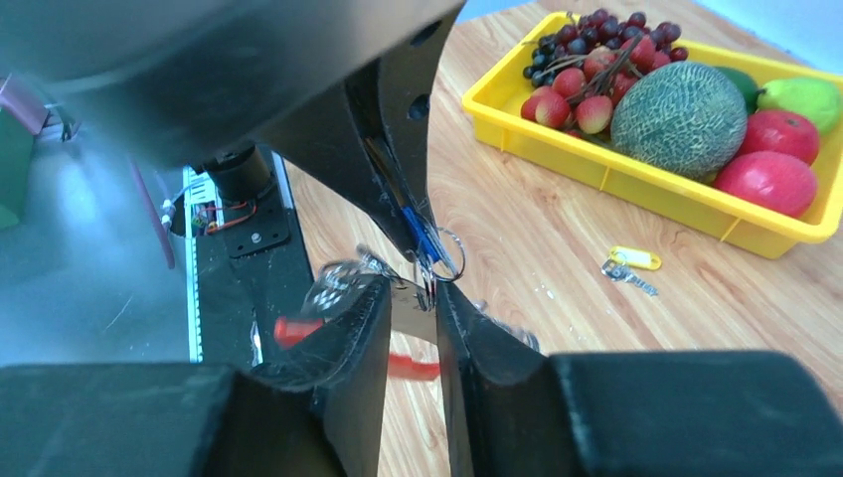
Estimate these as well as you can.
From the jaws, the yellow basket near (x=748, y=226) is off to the right as seen in the photo.
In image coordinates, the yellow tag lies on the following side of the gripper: right.
